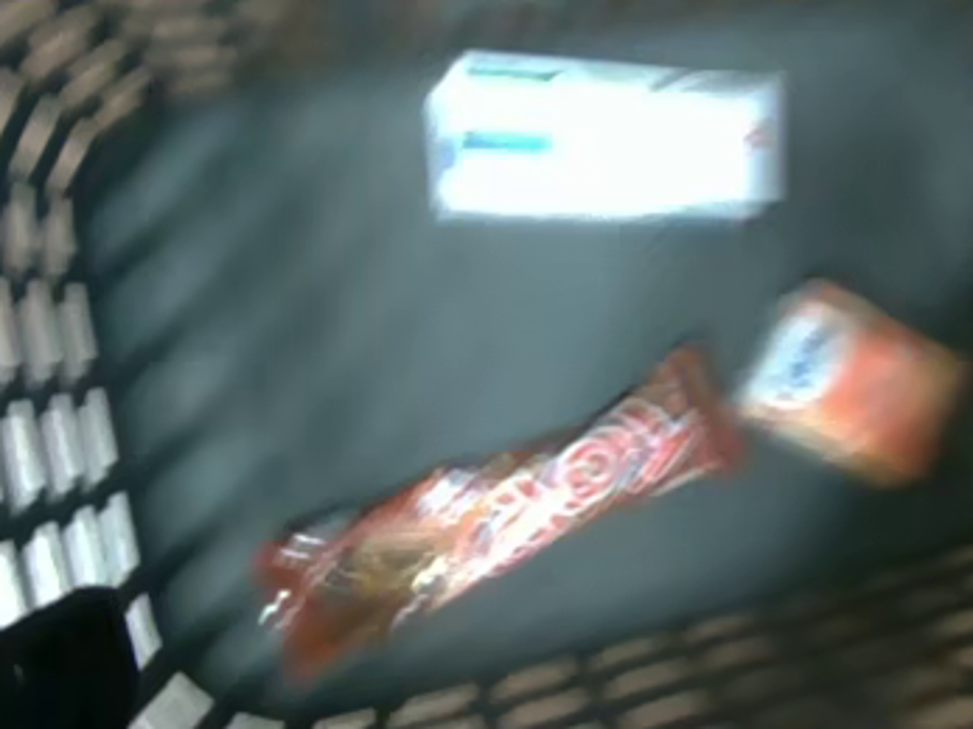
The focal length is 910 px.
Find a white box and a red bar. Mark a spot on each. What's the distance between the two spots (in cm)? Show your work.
White box: at (604, 141), depth ≈ 35.2 cm
Red bar: at (500, 511), depth ≈ 33.2 cm
Offset in the image plane ≈ 14.4 cm
Depth offset = 35.2 - 33.2 = 2.0 cm
Total distance = √(offset in the image plane² + depth offset²) = √(14.4² + 2.0²) = 14.5 cm
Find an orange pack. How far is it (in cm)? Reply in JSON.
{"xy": [851, 379], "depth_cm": 35.8}
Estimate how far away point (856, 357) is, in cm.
35.9
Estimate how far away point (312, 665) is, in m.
0.33
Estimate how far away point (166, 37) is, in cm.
27.5
